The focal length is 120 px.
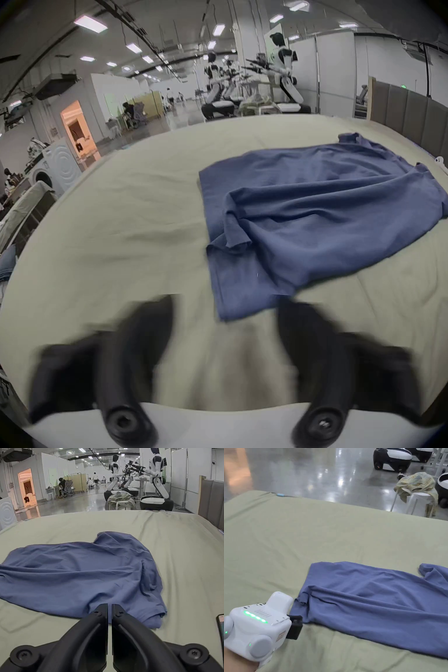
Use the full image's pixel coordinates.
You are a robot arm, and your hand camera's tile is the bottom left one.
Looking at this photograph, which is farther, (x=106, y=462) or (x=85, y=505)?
(x=106, y=462)

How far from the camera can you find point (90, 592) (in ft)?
0.940

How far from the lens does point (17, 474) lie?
437.5 centimetres

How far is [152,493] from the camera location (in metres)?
4.665

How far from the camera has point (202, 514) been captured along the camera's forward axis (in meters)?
0.802

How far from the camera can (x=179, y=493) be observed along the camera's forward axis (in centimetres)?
279.6

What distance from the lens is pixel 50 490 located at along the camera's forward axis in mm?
5514

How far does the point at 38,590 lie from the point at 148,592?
0.301m

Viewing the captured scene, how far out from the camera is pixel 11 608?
0.784 feet

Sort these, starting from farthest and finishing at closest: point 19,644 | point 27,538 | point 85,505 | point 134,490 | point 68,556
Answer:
point 134,490, point 85,505, point 27,538, point 68,556, point 19,644

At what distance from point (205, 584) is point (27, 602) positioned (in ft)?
1.687

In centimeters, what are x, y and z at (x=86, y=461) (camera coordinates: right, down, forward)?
(-158.2, -619.6, 579.6)

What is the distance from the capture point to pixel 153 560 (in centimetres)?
38.2

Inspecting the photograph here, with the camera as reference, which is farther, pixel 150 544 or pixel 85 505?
pixel 85 505

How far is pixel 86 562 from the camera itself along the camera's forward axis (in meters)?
0.387

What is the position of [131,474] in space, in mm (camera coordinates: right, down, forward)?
(790, -3298, 3830)

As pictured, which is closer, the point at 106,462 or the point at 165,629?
the point at 165,629

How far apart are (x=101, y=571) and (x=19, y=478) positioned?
8513mm

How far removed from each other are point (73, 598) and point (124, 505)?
4.488 ft

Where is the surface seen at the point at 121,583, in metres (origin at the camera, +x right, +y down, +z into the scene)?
(0.024, 0.062, 0.306)

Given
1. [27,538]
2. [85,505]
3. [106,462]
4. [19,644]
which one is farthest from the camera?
[106,462]

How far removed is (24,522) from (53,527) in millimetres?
539

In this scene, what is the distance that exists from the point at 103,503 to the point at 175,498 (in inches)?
93.06
